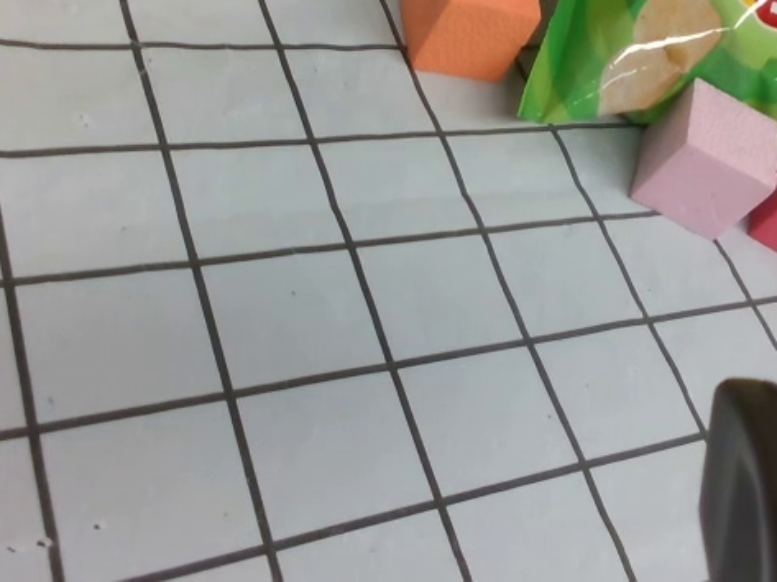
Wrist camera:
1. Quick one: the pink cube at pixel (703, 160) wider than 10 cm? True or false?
false
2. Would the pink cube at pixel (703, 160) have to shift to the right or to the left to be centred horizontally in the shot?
left
